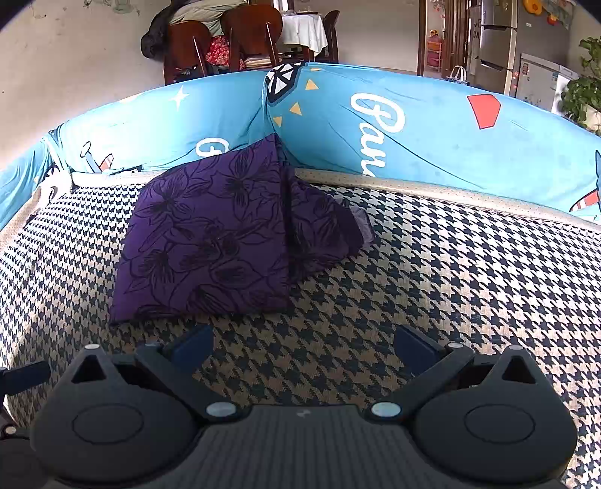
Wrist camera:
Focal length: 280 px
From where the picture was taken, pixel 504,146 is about 332 mm away.
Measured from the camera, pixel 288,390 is 228 mm away.
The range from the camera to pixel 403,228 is 342 mm.
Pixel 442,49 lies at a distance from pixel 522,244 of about 4879 mm.
